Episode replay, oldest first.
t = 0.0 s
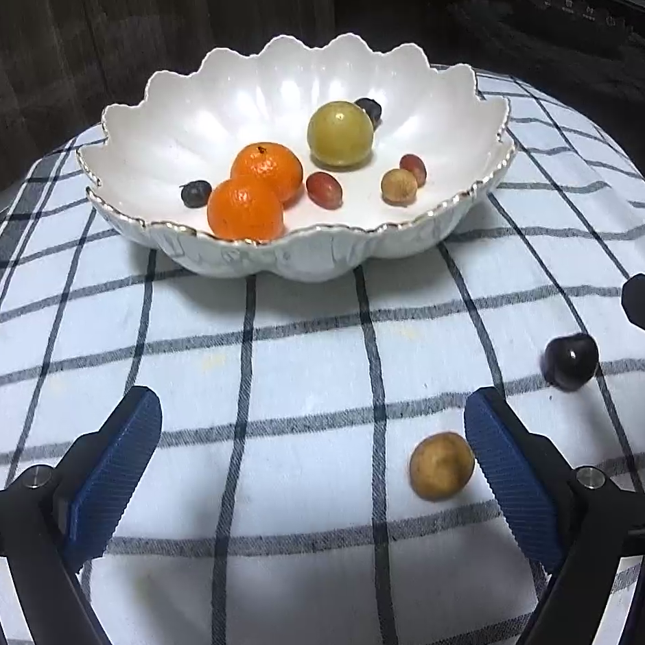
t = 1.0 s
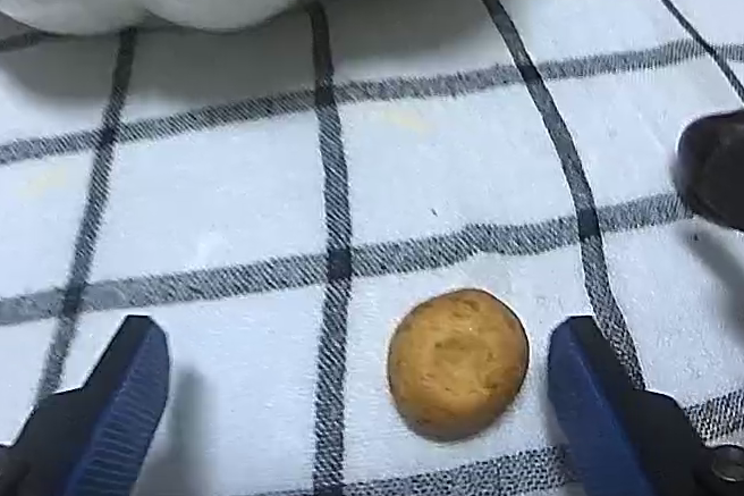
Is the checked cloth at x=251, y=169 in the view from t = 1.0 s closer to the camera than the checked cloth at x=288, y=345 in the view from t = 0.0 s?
yes
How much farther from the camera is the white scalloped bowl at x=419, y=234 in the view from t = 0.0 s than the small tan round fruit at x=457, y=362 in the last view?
71 mm
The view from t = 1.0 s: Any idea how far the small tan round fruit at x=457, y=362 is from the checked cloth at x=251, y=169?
approximately 81 mm
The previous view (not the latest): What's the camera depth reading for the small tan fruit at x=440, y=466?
approximately 141 mm
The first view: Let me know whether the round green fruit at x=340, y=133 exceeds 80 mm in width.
no
